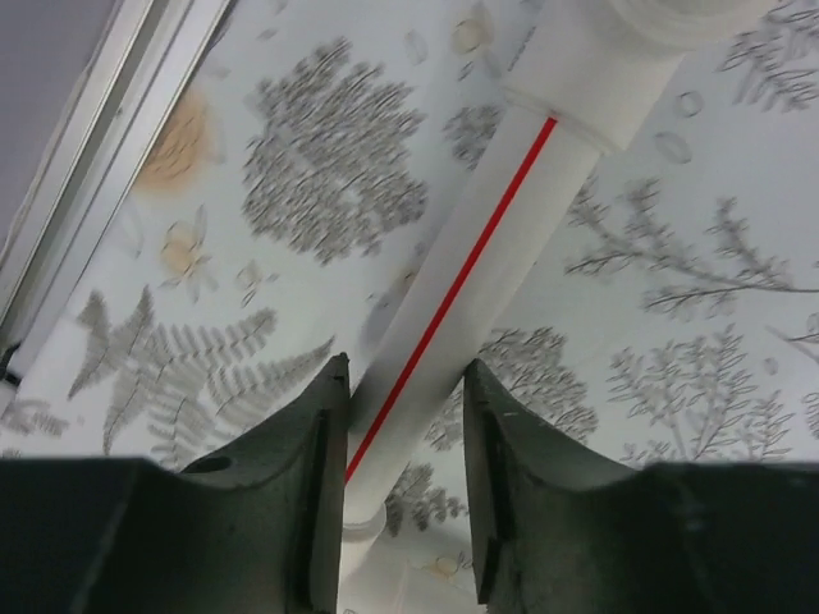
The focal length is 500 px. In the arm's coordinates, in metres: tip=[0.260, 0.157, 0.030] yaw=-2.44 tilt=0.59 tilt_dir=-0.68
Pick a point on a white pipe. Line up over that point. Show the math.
White pipe: at (595, 67)
Spot straight below the gripper: (410, 374)
Gap right in the picture ≈ 0.043 m
Gap up in the picture ≈ 0.080 m
Picture right, in the arm's axes = (cos(yaw), sin(yaw)) = (cos(-2.44), sin(-2.44)) = (-0.764, -0.645)
Picture up, in the arm's axes = (-sin(yaw), cos(yaw)) = (0.645, -0.764)
Move = gap right * picture right + gap up * picture up = 0.043 * (-0.764, -0.645) + 0.080 * (0.645, -0.764) = (0.019, -0.089) m
New position = tip + move = (0.260, 0.157) + (0.019, -0.089) = (0.279, 0.068) m
Length of the move = sqrt(0.019^2 + (-0.089)^2) = 0.091 m
Lined up to begin with (within 0.02 m)? 0.091 >= 0.02, so no
